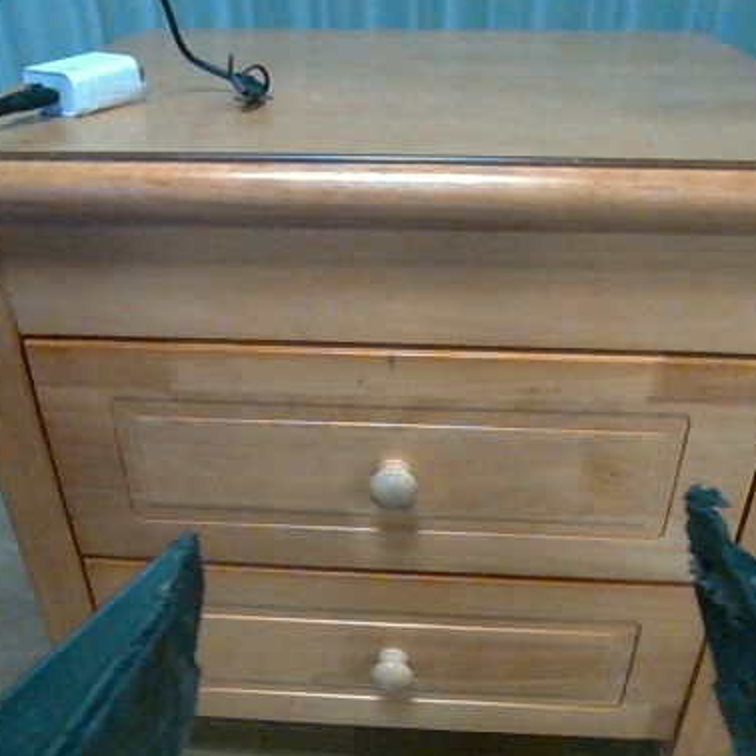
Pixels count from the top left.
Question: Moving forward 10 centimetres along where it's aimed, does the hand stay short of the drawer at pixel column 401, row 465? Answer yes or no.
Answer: yes

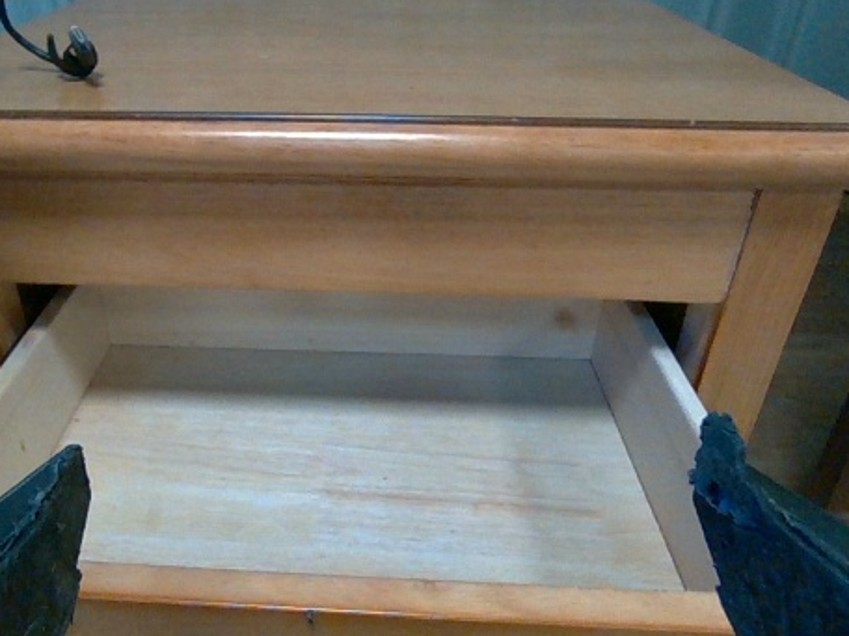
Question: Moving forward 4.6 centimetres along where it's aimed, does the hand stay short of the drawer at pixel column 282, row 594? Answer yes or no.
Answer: yes

